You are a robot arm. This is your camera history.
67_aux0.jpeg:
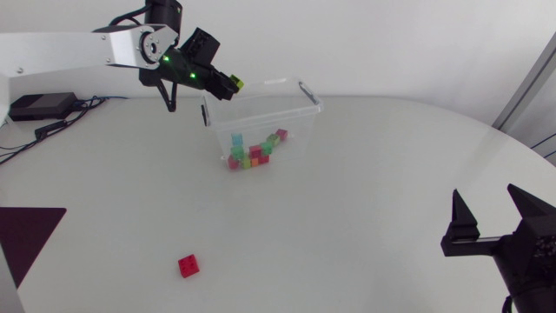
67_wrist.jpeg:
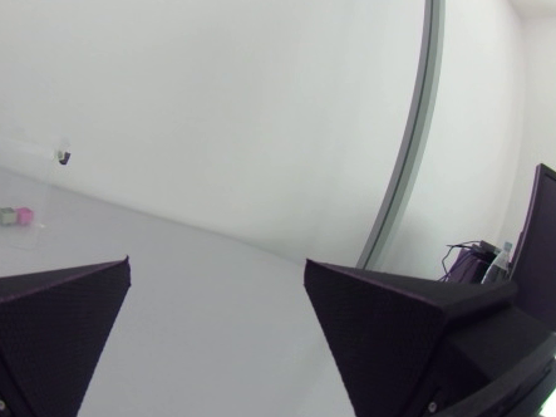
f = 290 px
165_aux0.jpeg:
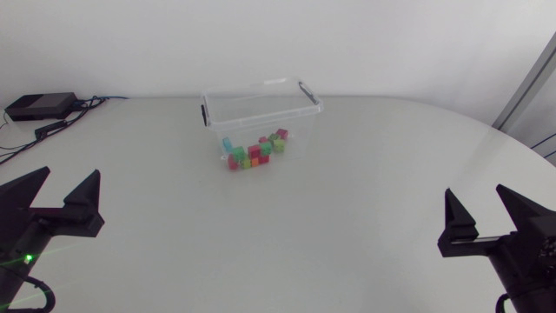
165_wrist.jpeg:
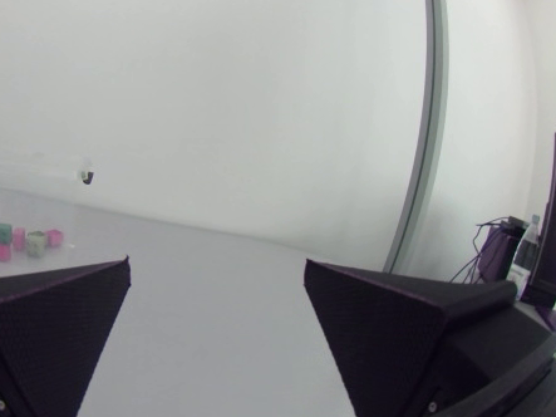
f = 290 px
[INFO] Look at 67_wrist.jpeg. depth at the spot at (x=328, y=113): 83 cm
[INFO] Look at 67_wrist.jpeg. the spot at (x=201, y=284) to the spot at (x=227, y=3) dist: 73 cm
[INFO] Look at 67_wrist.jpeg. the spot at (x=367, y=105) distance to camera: 87 cm
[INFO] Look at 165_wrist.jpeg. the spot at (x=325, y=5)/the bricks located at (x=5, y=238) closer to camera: the bricks located at (x=5, y=238)
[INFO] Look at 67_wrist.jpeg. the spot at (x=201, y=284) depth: 50 cm
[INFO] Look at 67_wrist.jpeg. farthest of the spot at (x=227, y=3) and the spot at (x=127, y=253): the spot at (x=227, y=3)
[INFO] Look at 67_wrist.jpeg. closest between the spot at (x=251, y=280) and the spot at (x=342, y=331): the spot at (x=342, y=331)
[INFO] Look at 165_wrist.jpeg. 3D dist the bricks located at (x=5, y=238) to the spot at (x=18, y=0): 85 cm
